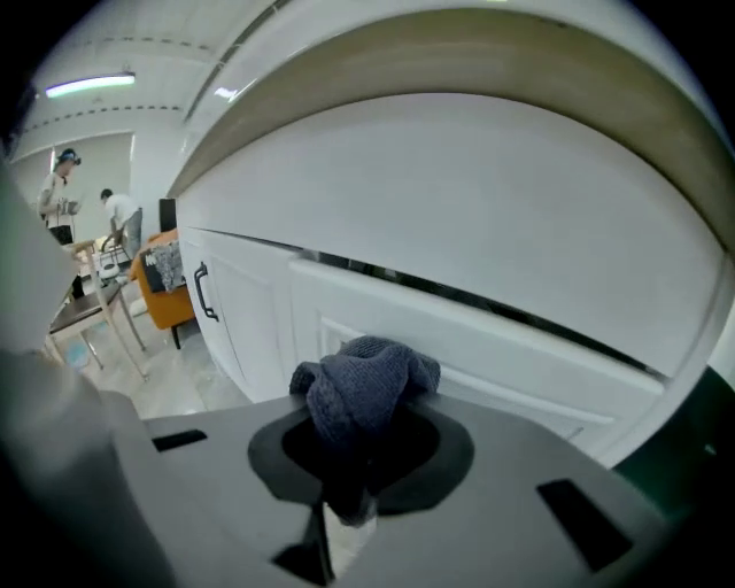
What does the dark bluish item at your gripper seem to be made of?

Knitted or woven fabric

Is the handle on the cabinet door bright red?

No, the handle on the cabinet door is black.

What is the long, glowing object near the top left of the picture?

A ceiling light

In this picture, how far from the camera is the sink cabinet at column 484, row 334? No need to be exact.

73 millimeters.

